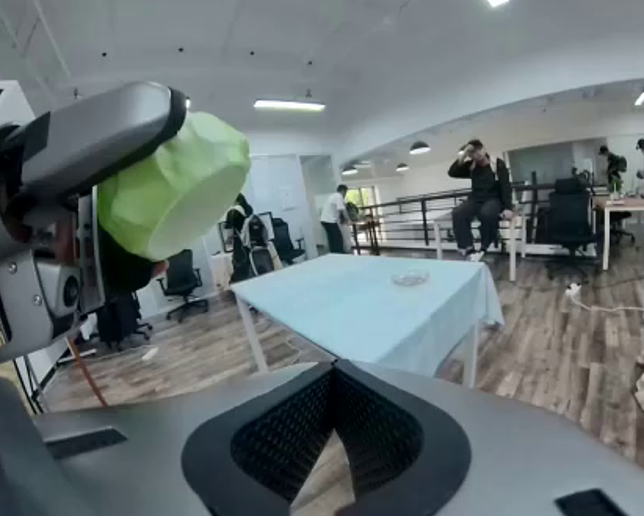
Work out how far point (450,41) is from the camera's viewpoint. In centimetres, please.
Approx. 233.2 centimetres.
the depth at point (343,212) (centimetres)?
Approx. 410.3 centimetres.
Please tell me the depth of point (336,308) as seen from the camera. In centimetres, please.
Approx. 82.2 centimetres.
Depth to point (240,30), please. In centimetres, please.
Approx. 222.2 centimetres.
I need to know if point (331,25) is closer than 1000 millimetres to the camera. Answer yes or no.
No.
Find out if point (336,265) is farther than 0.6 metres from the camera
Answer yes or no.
Yes.
